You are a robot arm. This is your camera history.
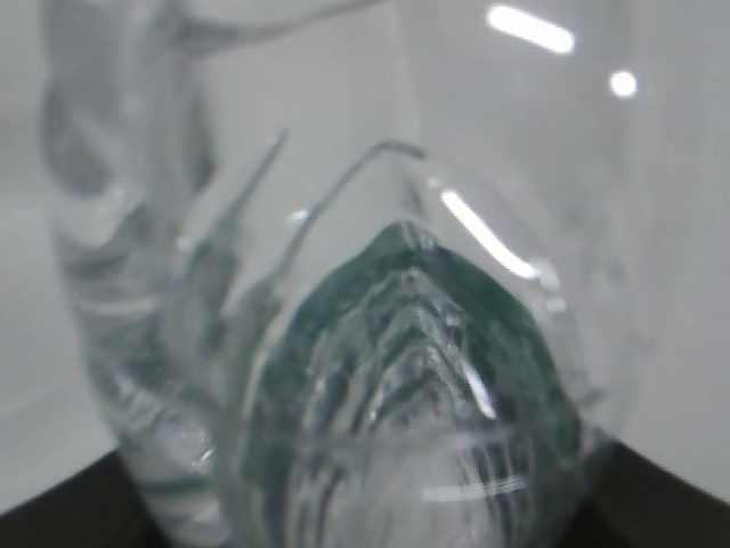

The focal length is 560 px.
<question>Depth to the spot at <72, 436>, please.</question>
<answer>23.4 cm</answer>
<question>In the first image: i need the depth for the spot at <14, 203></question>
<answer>20.7 cm</answer>
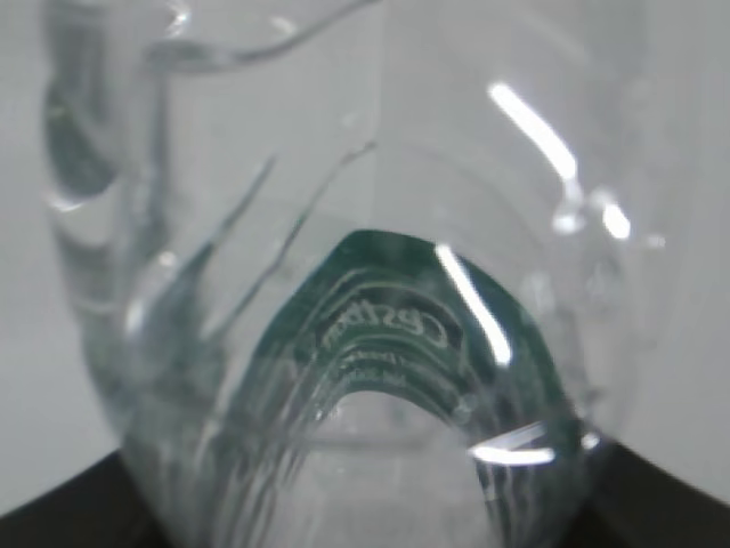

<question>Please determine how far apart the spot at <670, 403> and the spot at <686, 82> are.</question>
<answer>20.8 cm</answer>
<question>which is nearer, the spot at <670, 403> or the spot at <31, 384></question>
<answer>the spot at <31, 384></answer>
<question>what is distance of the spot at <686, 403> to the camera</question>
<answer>35.6 cm</answer>
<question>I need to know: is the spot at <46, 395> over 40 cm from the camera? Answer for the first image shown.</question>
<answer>no</answer>
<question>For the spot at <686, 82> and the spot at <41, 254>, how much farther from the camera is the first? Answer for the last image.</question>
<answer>12.3 cm</answer>
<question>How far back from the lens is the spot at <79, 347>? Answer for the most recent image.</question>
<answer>29.2 cm</answer>
